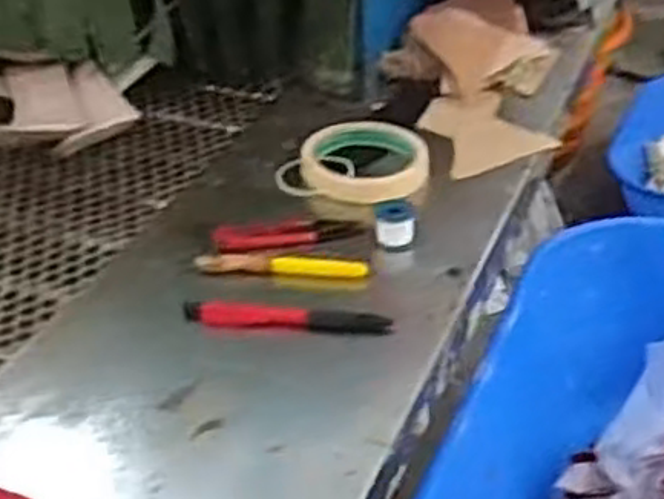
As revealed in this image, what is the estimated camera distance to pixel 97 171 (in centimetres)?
84.4

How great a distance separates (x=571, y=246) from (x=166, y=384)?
41.8 centimetres

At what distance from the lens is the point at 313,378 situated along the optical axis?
59.2 cm

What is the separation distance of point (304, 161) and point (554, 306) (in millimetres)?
245

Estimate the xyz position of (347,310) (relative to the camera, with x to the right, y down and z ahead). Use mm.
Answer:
(10, 39, 641)

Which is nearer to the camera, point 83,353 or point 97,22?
point 83,353

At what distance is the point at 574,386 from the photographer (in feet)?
2.88

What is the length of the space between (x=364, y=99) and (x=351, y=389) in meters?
0.37

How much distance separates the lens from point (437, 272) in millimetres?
690

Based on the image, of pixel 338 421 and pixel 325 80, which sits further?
pixel 325 80

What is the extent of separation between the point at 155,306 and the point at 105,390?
0.269 ft

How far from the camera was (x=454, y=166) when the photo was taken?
796 mm

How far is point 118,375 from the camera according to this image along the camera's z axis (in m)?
0.59

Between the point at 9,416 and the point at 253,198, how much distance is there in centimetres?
25.3

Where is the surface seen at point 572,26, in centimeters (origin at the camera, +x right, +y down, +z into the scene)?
(23.6, -21.7, 98.9)

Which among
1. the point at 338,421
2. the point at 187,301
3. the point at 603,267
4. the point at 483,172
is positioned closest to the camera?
the point at 338,421

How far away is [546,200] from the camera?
194.3 centimetres

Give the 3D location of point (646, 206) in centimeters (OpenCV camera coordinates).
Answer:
(61.0, -8.6, 191.4)

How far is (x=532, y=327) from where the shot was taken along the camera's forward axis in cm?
80.1

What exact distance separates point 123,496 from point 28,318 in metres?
0.20

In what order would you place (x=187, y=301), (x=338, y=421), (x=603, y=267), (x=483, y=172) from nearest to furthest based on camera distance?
(x=338, y=421) < (x=187, y=301) < (x=483, y=172) < (x=603, y=267)

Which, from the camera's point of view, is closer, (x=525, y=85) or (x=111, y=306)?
(x=111, y=306)

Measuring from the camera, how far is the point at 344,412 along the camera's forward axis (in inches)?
22.54
